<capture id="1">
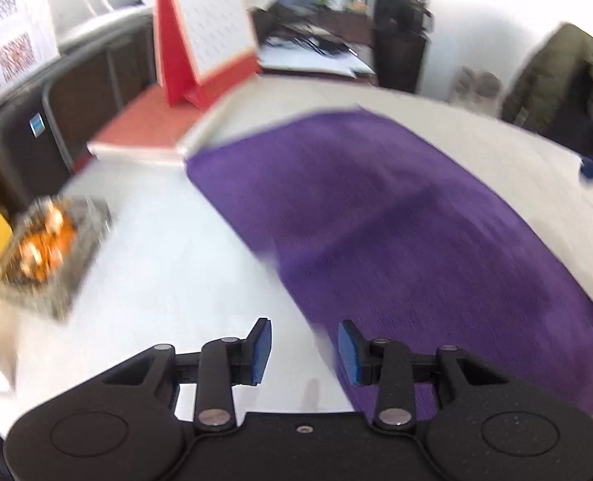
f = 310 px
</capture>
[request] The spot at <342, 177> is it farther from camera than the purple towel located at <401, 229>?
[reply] Yep
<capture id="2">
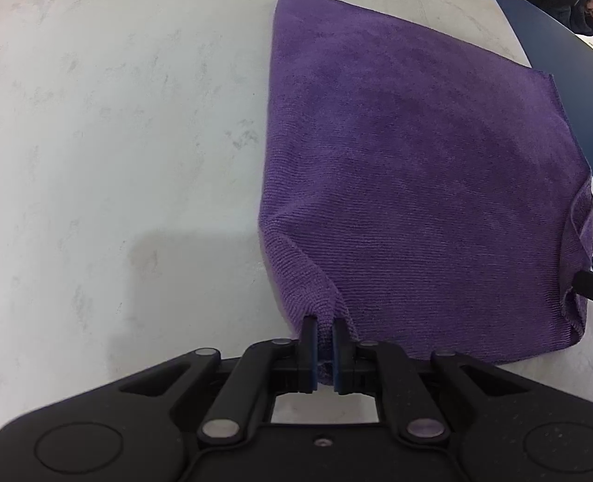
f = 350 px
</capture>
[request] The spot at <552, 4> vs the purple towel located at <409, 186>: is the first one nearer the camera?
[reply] Nope
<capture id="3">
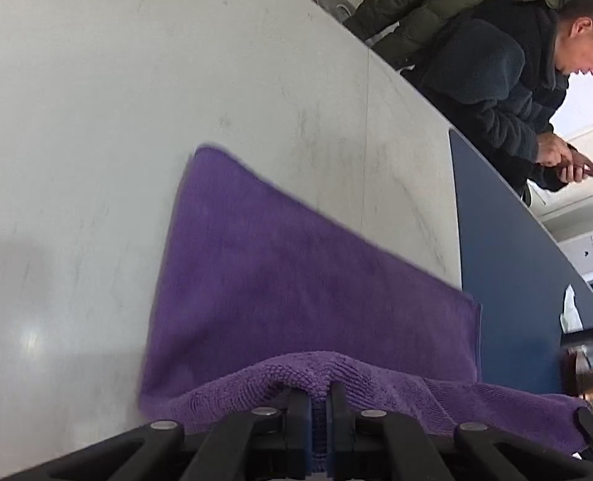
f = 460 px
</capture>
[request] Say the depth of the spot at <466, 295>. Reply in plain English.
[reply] About 0.446m.
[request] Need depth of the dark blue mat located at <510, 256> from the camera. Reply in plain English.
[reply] About 0.594m.
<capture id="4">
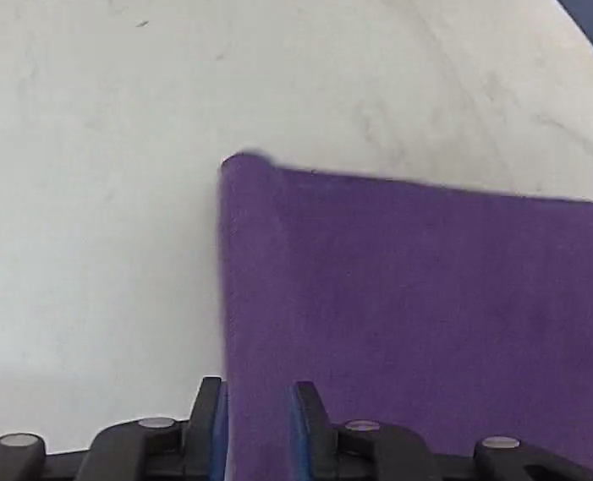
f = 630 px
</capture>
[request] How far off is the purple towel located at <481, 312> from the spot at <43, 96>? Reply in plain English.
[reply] Best guess: 0.221m.
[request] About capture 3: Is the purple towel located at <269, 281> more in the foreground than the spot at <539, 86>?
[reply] Yep
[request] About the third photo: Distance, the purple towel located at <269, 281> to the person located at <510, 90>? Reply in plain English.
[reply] It's about 0.897m.
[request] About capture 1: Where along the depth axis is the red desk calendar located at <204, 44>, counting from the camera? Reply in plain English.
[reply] The red desk calendar located at <204, 44> sits about 0.350m away.
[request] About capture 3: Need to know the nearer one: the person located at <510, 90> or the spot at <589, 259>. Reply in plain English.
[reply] The closer one is the person located at <510, 90>.
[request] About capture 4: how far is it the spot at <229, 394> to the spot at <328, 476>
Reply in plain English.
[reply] Looks like 0.125m.
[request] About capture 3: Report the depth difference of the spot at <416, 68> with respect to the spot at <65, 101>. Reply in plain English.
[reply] Estimated 0.825m.
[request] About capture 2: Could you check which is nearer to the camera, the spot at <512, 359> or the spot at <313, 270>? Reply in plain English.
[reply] The spot at <313, 270> is in front.
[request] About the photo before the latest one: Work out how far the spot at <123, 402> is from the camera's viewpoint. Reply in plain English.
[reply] It's roughly 0.206m from the lens.
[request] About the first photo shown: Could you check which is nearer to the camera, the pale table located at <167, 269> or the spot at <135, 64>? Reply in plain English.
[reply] The pale table located at <167, 269> sits closer.
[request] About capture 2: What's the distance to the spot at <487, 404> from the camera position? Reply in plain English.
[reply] 0.060m, roughly.
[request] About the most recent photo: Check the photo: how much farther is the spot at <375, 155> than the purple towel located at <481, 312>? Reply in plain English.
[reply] Looks like 0.049m.
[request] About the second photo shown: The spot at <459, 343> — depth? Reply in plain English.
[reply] It's roughly 0.186m from the lens.
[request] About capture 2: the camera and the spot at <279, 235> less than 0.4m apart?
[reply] Yep
